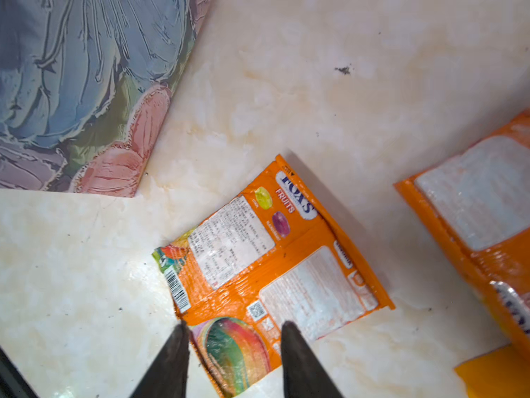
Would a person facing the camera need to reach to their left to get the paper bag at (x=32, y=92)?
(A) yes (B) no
(B) no

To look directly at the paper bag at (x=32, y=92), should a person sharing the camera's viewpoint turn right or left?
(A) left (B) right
(A) left

